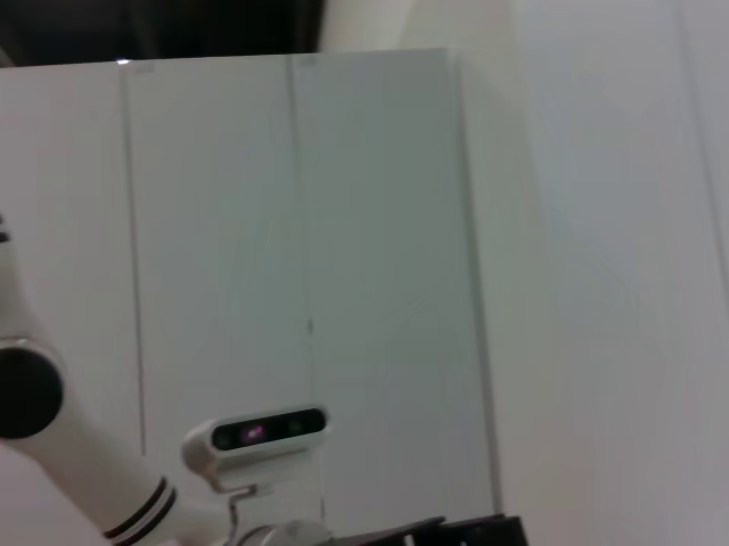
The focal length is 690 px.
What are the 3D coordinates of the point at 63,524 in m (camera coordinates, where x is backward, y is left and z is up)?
(-1.325, 0.588, -0.476)

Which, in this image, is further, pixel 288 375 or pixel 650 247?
pixel 288 375

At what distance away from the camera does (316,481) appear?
1.35 metres

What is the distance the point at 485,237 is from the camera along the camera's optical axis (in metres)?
1.34

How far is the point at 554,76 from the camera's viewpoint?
3.295 feet

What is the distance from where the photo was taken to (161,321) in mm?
1386

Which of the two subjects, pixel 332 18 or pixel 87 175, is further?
pixel 332 18

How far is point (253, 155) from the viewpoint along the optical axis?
145.9 centimetres

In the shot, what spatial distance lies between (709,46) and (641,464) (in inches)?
19.20

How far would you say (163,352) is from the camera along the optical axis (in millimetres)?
1375

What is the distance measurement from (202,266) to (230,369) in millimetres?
217

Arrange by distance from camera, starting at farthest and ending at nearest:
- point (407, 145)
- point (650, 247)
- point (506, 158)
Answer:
point (407, 145), point (506, 158), point (650, 247)

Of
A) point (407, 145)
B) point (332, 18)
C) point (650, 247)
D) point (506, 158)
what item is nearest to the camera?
point (650, 247)

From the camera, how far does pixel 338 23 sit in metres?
2.85

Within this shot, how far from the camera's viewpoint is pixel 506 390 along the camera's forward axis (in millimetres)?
1289

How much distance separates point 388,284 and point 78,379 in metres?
0.64

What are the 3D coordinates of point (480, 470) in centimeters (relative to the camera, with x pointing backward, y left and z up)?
(-136.8, -21.3, -38.5)

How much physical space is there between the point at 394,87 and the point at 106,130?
615 mm

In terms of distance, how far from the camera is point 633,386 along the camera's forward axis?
85.5 centimetres

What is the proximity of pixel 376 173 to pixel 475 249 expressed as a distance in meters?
0.26

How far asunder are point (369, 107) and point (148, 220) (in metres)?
0.52

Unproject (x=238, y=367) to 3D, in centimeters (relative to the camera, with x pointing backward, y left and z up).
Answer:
(-137.8, 26.7, -18.5)
